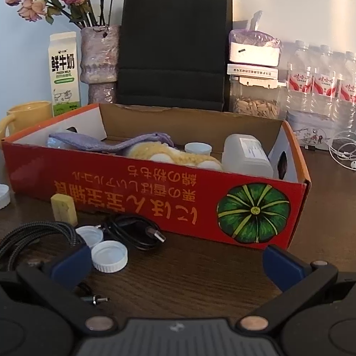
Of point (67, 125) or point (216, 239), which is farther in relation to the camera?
point (67, 125)

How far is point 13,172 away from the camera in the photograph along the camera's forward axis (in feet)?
0.91

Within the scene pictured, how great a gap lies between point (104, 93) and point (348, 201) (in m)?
0.59

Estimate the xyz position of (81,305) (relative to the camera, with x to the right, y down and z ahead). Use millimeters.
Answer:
(-26, 34, 61)

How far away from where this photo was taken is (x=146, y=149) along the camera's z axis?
0.25 meters

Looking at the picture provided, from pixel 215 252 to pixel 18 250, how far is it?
0.572ft

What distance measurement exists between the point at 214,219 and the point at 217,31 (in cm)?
42.8

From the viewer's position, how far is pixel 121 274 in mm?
192

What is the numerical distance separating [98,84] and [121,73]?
74mm

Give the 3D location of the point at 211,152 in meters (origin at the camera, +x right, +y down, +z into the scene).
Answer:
(0.055, -0.043, 0.434)

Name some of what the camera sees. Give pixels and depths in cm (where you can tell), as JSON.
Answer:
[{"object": "purple cloth", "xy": [83, 141], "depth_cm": 27.6}, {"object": "black USB cable", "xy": [138, 232]}, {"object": "red cardboard box", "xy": [141, 183], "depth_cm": 22.4}, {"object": "yellow plush toy", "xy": [170, 155]}, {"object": "plastic jar", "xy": [246, 155], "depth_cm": 24.5}]

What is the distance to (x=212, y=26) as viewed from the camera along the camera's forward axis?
480 millimetres

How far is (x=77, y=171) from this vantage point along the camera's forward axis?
0.790ft

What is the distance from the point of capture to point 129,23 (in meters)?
0.54

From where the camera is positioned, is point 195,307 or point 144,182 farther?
point 144,182

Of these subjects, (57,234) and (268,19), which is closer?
(57,234)

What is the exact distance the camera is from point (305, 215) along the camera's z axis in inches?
10.81

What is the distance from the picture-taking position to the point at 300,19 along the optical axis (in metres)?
0.51
